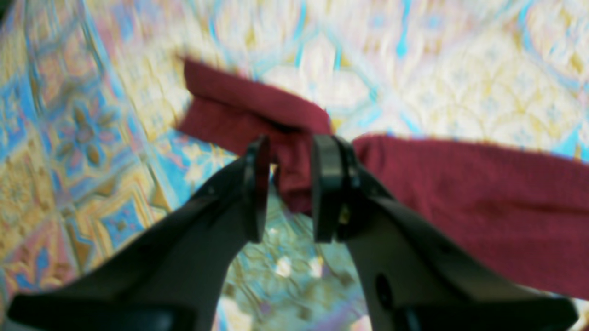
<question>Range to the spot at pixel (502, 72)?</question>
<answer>Approximately 183mm</answer>
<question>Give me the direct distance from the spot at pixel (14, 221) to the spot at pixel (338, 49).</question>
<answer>Approximately 318mm</answer>
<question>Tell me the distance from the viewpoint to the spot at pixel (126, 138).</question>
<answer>Approximately 217mm</answer>
